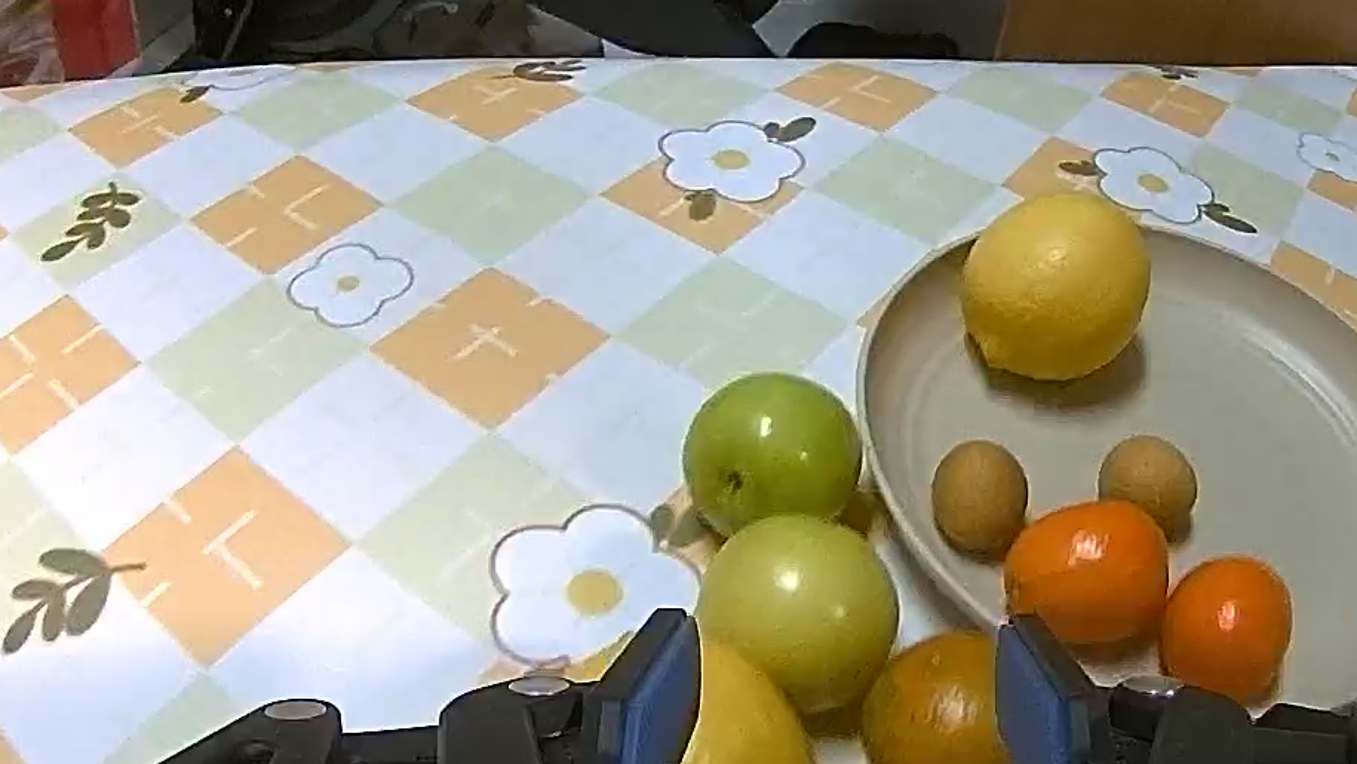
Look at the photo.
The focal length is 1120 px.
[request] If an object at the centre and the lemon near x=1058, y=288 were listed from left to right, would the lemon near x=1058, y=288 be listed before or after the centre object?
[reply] After.
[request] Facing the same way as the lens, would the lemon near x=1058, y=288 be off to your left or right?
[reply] Right.
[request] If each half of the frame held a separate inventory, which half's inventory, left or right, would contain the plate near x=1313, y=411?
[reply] Right.
